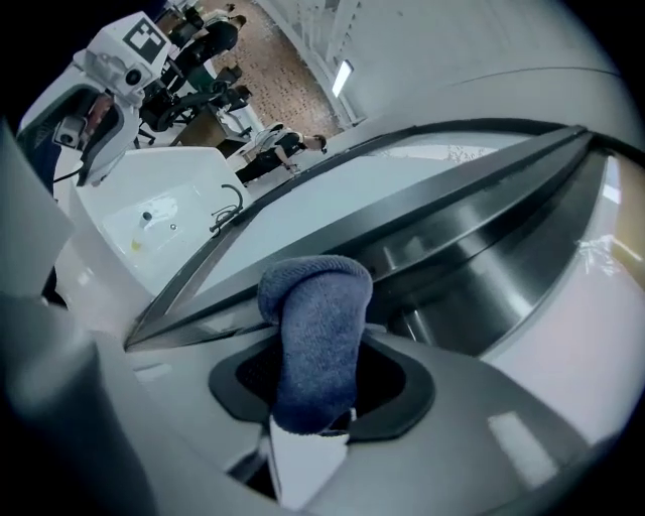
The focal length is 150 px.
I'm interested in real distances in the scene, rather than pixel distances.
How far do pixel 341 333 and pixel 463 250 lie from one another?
0.419ft

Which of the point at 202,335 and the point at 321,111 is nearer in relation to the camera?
the point at 202,335

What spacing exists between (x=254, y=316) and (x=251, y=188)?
2733 millimetres

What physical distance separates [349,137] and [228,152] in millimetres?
1933

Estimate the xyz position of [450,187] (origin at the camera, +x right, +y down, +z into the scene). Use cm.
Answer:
(15.1, -7.6, 13.9)

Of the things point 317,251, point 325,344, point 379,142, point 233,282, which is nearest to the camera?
point 325,344

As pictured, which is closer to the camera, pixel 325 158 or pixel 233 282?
pixel 233 282

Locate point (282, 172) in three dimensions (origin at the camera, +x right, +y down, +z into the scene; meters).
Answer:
(-0.647, -1.306, 2.272)

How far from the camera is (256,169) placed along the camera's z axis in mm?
1733

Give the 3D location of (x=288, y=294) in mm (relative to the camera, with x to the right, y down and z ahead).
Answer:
(-19, 24, 84)

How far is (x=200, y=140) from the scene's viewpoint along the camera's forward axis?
118.5 cm

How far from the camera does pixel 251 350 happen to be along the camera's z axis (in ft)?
0.204

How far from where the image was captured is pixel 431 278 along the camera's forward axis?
11.6cm

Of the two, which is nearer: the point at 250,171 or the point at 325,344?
the point at 325,344

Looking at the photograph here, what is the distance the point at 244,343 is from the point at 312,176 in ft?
5.847

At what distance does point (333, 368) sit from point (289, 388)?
0.027 meters

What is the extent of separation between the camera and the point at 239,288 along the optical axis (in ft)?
0.610

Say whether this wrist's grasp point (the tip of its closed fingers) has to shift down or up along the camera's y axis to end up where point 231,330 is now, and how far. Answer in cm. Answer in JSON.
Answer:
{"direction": "down", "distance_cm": 3.8}

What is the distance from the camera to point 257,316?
15.2 cm

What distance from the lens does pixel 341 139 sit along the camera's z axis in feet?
7.314

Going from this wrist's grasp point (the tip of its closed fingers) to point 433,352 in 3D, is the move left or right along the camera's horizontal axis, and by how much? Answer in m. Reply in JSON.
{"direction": "right", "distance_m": 0.063}

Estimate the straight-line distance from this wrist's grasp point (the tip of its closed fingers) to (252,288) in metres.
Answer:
0.105

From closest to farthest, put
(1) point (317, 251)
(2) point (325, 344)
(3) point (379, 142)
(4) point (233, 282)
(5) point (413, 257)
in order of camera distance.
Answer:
(2) point (325, 344) → (5) point (413, 257) → (1) point (317, 251) → (4) point (233, 282) → (3) point (379, 142)

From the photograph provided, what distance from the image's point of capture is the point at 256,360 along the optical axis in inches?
2.42

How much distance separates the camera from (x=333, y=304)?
0.253 feet

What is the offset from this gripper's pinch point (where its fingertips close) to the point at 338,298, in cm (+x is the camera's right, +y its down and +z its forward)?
(1.5, -2.9, -2.8)

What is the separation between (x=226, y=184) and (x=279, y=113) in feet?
10.969
